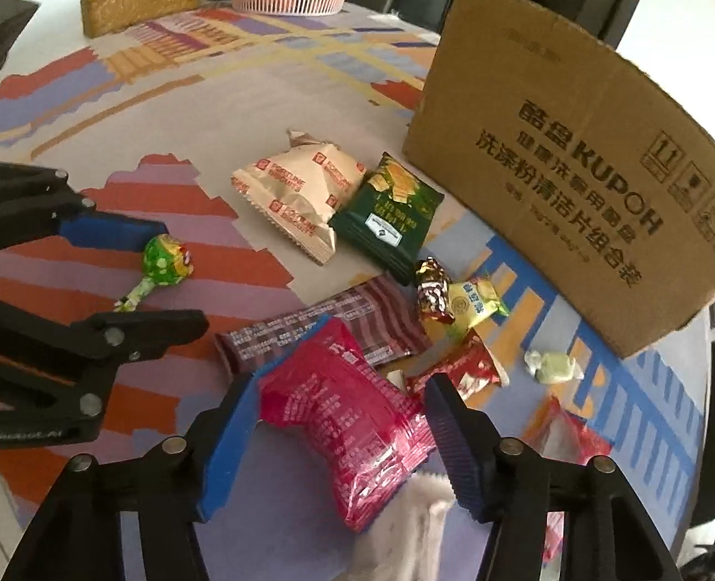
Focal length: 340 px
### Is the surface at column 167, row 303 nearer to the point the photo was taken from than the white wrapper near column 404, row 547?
no

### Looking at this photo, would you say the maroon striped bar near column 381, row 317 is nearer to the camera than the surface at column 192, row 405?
no

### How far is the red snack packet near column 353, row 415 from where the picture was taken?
10.8cm

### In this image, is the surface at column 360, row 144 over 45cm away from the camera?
no

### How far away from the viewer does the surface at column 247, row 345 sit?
14.0cm

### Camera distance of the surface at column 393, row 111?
29.3cm

